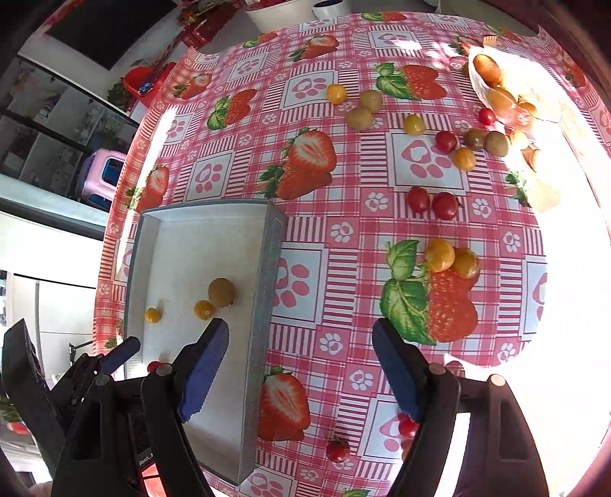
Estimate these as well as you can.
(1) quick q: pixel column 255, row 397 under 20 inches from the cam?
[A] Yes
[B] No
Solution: A
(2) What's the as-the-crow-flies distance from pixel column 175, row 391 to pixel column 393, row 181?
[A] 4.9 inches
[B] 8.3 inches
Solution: B
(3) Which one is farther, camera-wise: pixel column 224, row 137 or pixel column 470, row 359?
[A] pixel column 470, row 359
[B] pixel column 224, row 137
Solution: B
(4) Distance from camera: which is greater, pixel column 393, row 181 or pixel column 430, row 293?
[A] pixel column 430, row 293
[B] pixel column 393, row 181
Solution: B
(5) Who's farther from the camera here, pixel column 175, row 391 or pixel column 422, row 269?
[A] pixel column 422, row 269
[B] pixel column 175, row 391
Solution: A
